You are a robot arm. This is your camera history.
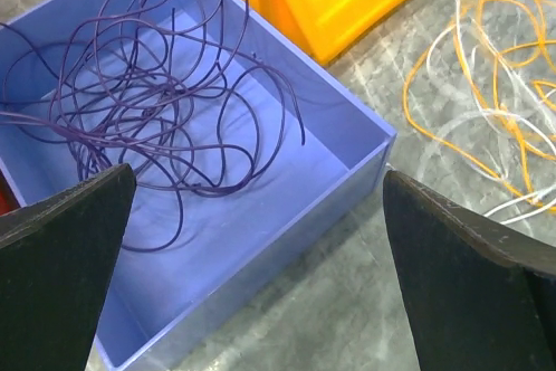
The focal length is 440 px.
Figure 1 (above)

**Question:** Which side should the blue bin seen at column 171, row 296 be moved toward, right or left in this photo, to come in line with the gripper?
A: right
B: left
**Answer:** A

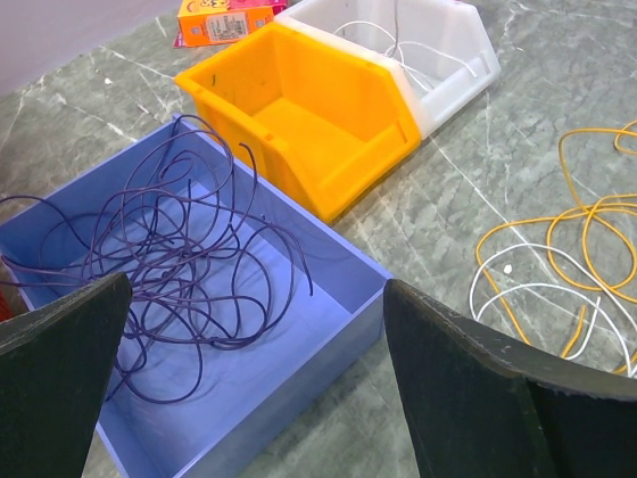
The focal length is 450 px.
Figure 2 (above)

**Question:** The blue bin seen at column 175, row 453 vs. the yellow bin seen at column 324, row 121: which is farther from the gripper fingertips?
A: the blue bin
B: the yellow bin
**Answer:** B

